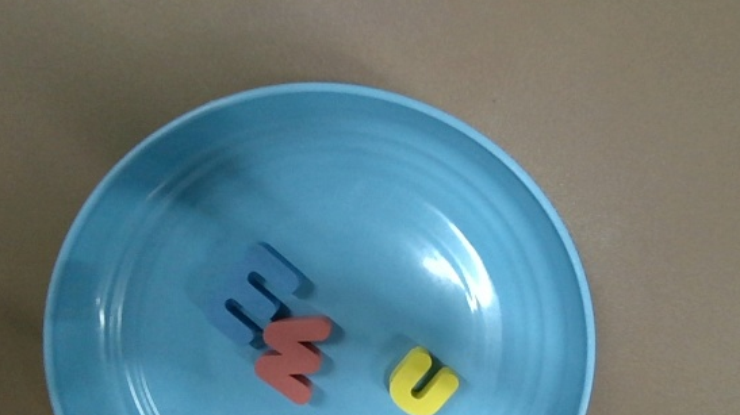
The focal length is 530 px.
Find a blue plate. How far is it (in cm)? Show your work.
Pixel: (536, 227)
Edge pixels: (43, 335), (594, 335)
Apparent size = 594 - 43 = 551 px
Actual size ≈ 19.3 cm
Distance = focal length × actual size / apparent size = 530 × 19.3 / 551 = 18.6 cm
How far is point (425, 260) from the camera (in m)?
0.205
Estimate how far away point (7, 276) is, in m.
0.199
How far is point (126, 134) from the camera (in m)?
0.193
